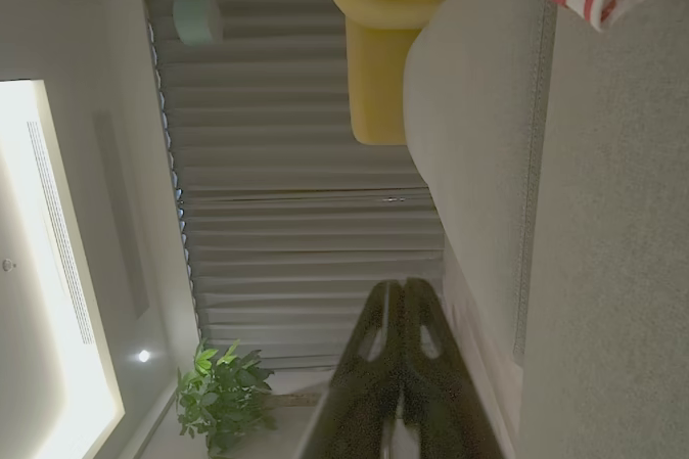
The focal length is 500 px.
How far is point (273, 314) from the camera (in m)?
4.160
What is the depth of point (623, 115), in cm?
24.4
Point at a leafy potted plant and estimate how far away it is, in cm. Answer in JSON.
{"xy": [221, 407], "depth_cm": 335.9}
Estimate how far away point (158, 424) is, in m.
3.800
